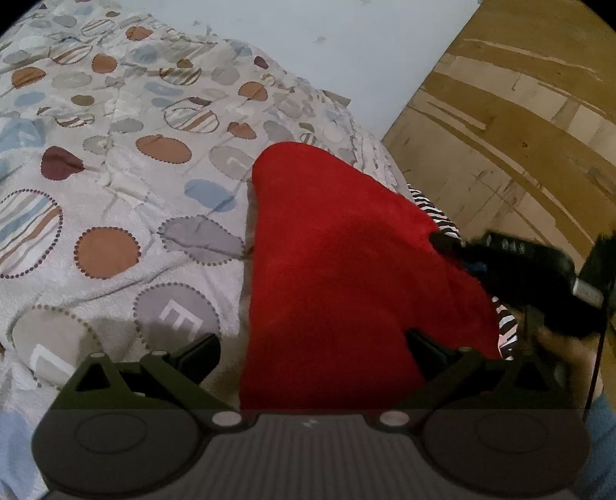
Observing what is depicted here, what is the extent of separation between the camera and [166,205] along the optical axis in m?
0.207

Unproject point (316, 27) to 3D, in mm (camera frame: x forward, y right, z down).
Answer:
(1038, 27, -1178)

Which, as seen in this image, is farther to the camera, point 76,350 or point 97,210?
point 97,210

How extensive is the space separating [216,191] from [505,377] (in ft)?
0.864

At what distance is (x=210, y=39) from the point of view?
0.456 m

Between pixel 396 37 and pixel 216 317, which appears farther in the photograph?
pixel 396 37

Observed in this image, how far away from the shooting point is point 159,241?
18.4cm

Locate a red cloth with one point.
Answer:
[339, 277]

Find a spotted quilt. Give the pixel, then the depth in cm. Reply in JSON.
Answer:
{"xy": [116, 162], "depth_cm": 20.1}

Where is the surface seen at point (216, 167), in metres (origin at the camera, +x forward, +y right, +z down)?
(0.282, -0.101, -0.106)

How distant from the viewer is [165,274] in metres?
0.172

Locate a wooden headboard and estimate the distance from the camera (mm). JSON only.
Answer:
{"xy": [520, 115], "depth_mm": 736}

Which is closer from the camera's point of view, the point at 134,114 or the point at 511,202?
the point at 134,114

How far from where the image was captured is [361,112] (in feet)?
4.582

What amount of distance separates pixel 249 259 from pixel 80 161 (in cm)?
17.9

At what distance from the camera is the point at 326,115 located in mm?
611

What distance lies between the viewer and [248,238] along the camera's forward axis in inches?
9.46

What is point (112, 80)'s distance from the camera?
29.1 cm

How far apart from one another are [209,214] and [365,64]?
1.453 m

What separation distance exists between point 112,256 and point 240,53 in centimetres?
58.8
